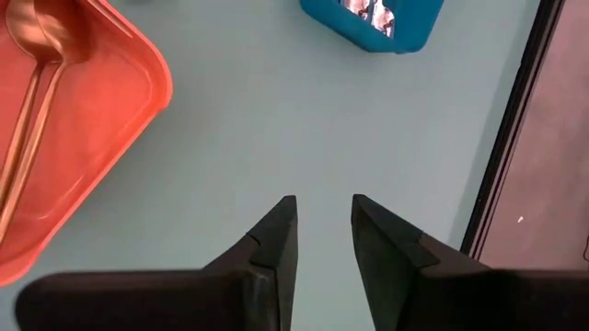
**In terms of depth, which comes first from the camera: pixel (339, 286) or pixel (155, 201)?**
pixel (155, 201)

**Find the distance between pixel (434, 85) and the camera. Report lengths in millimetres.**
382

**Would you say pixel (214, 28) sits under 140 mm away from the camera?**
No

